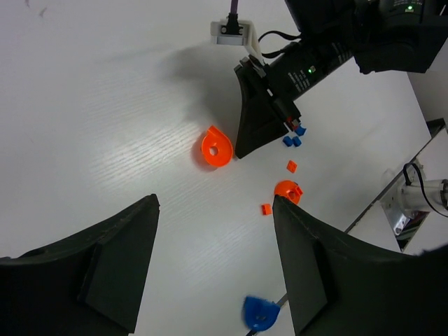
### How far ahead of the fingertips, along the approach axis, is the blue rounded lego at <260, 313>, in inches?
0.3

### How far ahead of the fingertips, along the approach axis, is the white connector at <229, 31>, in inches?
9.0

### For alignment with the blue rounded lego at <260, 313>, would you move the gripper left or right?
right

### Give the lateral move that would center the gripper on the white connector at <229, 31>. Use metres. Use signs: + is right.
0.012

